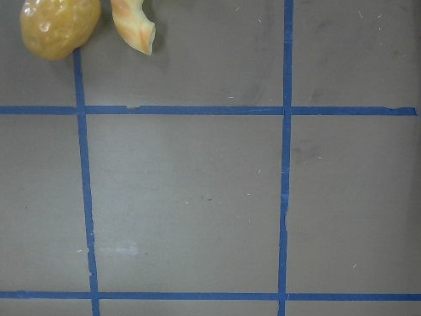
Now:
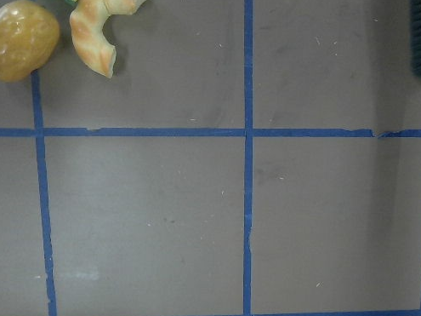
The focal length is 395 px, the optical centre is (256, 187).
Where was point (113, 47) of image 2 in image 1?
[153, 24]
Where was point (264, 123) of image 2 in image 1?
[304, 100]
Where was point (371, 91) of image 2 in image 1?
[415, 67]
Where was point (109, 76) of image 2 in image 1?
[148, 53]
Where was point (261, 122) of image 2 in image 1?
[300, 100]
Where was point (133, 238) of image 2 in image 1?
[171, 216]
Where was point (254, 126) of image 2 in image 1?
[293, 104]
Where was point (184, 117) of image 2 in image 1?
[223, 94]
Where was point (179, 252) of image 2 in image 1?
[216, 230]
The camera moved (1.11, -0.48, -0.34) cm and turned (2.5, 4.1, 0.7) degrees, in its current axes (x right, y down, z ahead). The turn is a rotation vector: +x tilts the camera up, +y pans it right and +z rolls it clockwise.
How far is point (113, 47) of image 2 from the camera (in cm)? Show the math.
Match in image 1: (153, 24)
Lens distortion: small
Without the rotation = (153, 24) rotated by (-2.5, -4.1, -0.7) degrees = (122, 42)
Parallax in x = 122 − 113 = 9 px, too small to triangulate
Estimated depth ≈ 43.5 cm
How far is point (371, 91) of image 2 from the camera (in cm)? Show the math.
Match in image 1: (415, 67)
Lens distortion: small
Without the rotation = (415, 67) rotated by (-2.5, -4.1, -0.7) degrees = (380, 87)
Parallax in x = 380 − 371 = 9 px, too small to triangulate
Estimated depth ≈ 47.8 cm
